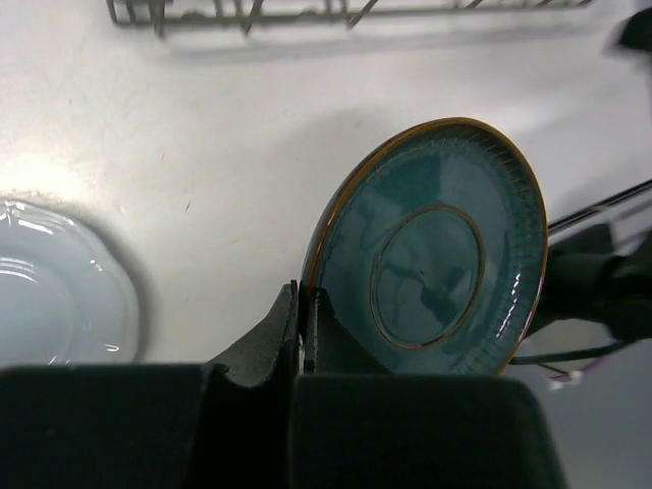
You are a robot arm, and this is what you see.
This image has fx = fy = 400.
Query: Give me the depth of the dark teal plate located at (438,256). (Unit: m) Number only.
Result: 0.188
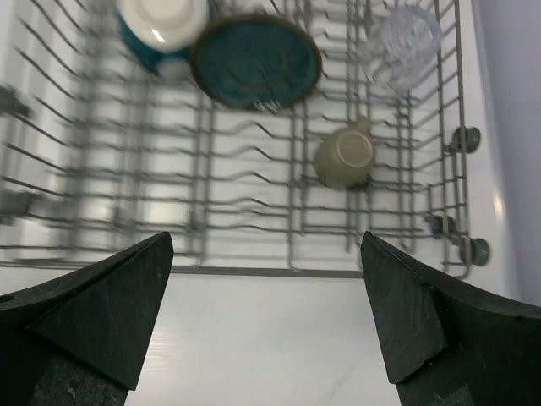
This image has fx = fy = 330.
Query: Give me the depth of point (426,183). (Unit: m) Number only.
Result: 0.428
